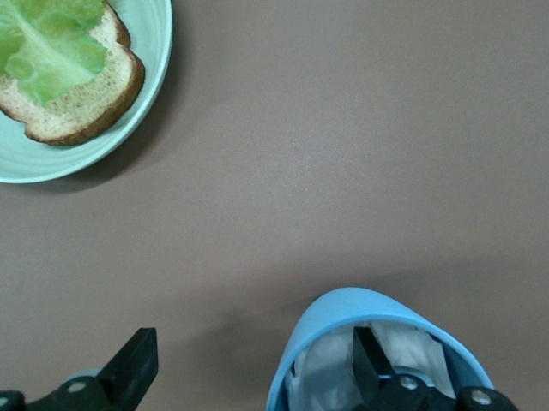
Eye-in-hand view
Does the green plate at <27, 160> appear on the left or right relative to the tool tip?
Left
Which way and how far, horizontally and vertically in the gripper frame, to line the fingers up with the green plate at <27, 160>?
Left by 163 millimeters, up by 90 millimeters
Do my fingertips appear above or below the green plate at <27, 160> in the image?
Below
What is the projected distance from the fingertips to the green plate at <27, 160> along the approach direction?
72 millimeters
